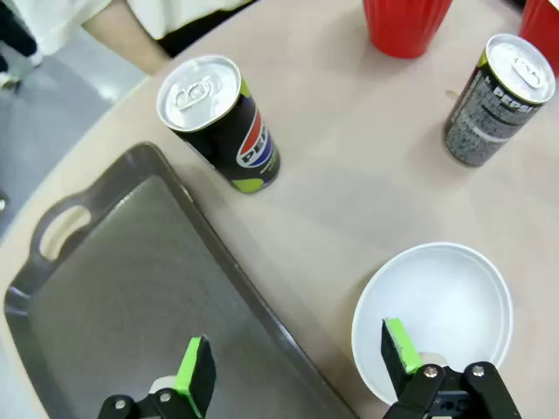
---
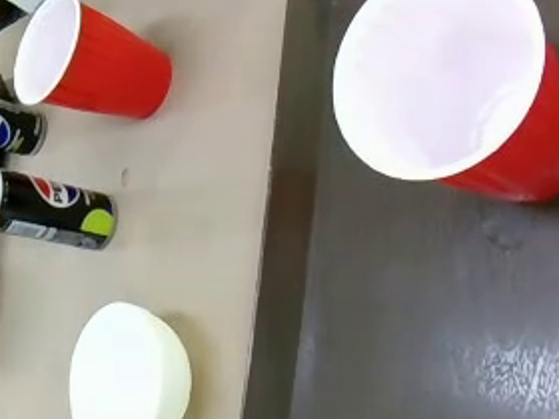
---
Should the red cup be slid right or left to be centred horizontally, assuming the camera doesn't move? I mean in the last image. right
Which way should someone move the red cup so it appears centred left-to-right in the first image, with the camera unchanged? left
